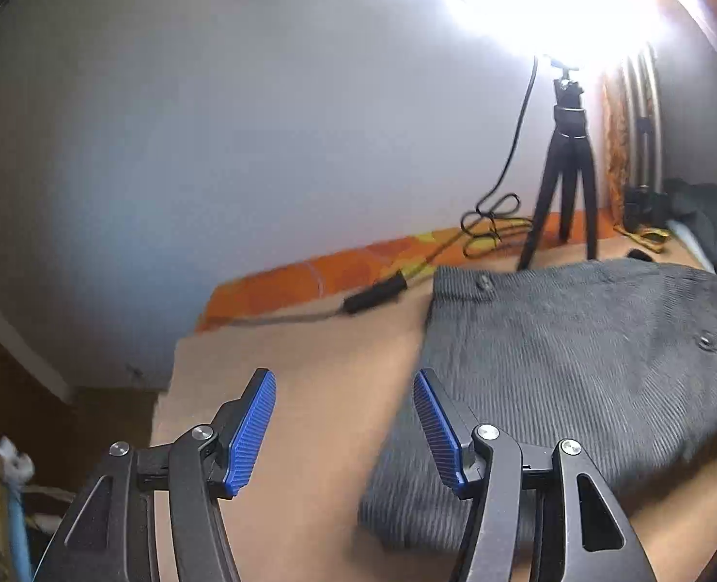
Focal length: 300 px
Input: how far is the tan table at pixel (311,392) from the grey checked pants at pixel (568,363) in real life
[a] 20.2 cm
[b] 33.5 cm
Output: [a] 20.2 cm
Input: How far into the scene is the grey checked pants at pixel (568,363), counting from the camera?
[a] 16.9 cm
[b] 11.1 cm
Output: [a] 16.9 cm
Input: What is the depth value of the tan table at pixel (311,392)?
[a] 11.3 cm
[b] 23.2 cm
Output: [b] 23.2 cm
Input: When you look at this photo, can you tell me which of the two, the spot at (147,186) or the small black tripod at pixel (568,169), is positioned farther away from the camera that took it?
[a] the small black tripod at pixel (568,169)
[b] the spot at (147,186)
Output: [b] the spot at (147,186)
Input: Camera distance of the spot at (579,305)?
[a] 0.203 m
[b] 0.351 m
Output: [a] 0.203 m
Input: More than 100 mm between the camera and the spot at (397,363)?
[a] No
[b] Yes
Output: [b] Yes
